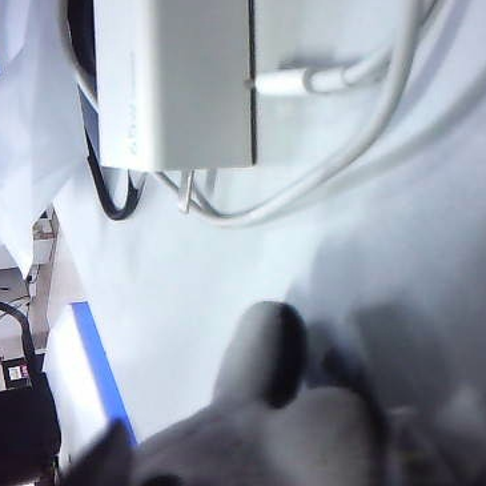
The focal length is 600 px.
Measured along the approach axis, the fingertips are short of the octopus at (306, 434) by 0.7 centimeters.
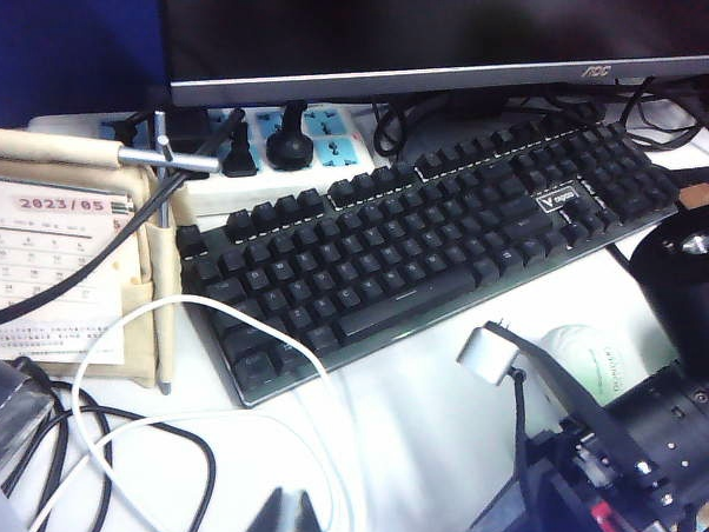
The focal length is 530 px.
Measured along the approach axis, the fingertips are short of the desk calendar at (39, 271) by 19.3 centimeters.
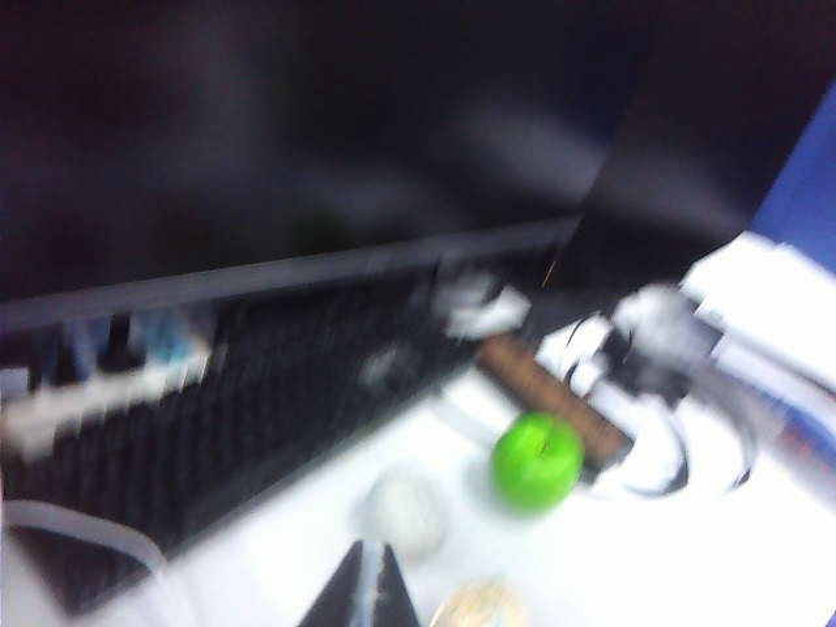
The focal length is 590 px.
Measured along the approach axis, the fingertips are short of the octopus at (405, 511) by 27.3 centimeters.
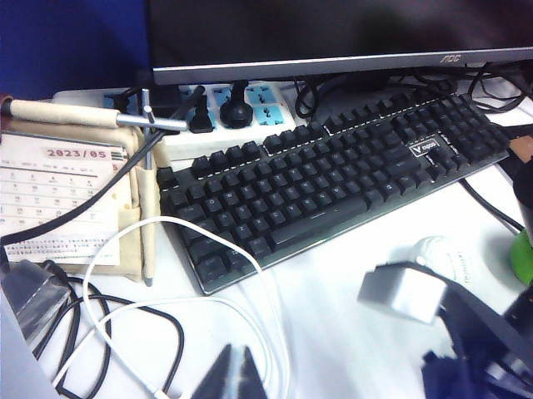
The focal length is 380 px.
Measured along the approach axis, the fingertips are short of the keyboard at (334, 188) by 29.8 centimeters.
